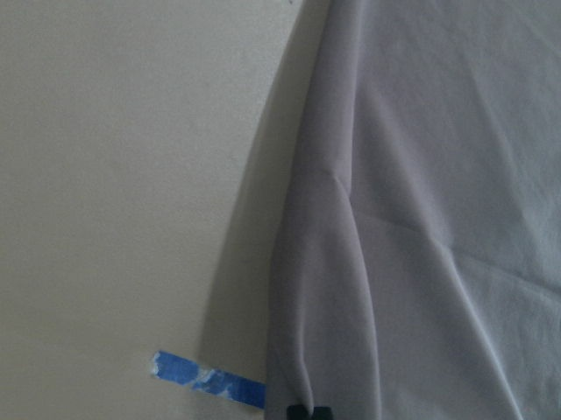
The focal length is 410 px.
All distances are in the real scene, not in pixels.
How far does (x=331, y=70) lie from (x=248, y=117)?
0.052 metres

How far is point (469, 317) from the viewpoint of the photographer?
0.793 feet

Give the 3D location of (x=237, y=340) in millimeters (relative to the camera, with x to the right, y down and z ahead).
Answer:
(-19, 56, 178)

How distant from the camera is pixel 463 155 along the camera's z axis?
0.242 metres

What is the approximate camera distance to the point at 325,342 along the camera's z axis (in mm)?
165

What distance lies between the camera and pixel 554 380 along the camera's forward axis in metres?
0.279

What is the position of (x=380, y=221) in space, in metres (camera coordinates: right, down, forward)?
(0.052, 0.005, 0.213)

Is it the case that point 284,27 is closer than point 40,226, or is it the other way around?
point 40,226

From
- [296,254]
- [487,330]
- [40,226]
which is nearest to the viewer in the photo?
[40,226]

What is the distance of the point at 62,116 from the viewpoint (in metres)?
0.149

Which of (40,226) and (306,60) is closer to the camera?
(40,226)

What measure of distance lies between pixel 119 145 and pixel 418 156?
0.154 metres

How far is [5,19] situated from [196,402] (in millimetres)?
162

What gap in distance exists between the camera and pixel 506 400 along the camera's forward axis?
255mm

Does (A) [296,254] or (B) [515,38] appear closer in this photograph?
(A) [296,254]

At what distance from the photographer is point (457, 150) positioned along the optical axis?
240 mm

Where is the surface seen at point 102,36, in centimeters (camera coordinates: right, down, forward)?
(-6.8, -6.8, 15.6)

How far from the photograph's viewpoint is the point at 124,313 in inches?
6.22

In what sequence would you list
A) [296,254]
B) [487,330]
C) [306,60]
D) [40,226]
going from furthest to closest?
[487,330] > [306,60] > [296,254] > [40,226]

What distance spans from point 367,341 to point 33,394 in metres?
0.127

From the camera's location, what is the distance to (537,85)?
27.5 centimetres

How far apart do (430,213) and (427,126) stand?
49 millimetres

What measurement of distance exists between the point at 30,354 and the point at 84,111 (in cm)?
9.0
